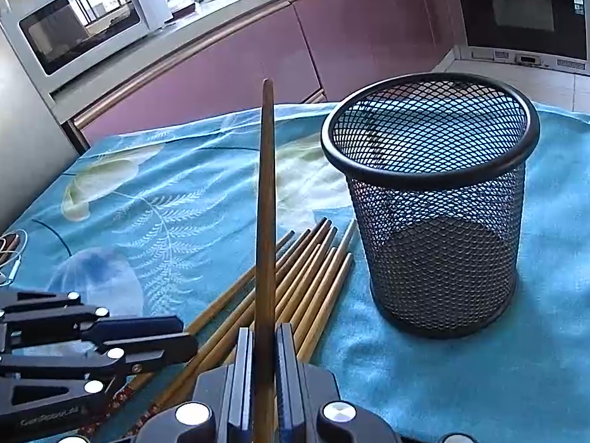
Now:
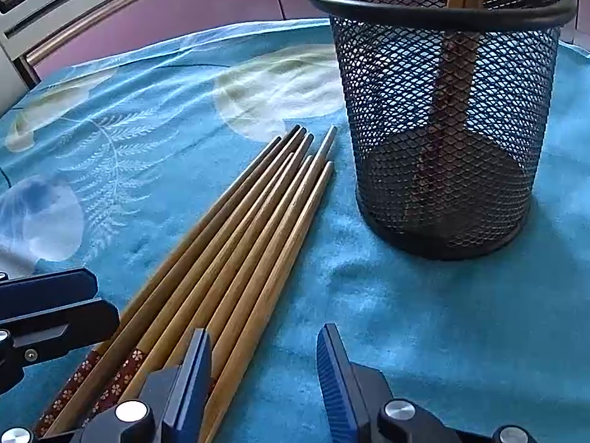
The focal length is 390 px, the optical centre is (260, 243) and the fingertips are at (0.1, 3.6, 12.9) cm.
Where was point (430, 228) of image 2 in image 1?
[426, 313]
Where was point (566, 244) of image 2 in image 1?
[545, 319]
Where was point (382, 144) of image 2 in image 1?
[389, 242]
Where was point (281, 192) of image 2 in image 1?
[310, 278]
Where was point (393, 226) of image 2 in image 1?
[396, 312]
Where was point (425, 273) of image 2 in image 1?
[421, 350]
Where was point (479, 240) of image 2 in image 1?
[466, 322]
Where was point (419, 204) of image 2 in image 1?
[413, 296]
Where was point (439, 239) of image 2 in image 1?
[433, 322]
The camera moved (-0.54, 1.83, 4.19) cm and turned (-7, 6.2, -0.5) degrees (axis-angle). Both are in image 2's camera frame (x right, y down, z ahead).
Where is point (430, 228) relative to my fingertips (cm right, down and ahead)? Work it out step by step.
Match in image 1: (426, 313)
Lens distortion: large, but it has little effect on this depth
With the camera's turn undone = (426, 313) rotated by (7, -6.2, 0.5) degrees = (376, 264)
Disparity in x = 376 - 430 = -54 px
Pixels from centre = 376 - 260 = 116 px
Depth = (focal length * move right - pixels from centre * move ahead) / disparity = (390 * (-0.54) - 116 * 4.19) / (-54) = (-210.6 - 486.04) / (-54) = -696.64 / (-54) = 12.9 cm
Right of the camera ~ 6.1 cm
Down from the camera ~ -0.6 cm
Offset = (right, down, depth) - fingertips = (6.1, -0.6, 12.9) - (0.1, 3.6, 12.9) = (6.0, -4.2, 0.0) cm
Between the fingers? no
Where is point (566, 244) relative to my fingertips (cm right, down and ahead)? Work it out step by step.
Match in image 1: (545, 319)
Lens distortion: too large to triangulate
Depth by eye ~ 12.3 cm
Right of the camera ~ 12.5 cm
Down from the camera ~ 0.0 cm
Offset = (right, down, depth) - fingertips = (12.5, 0.0, 12.3) - (0.1, 3.6, 12.9) = (12.4, -3.6, -0.6) cm
Between the fingers? no
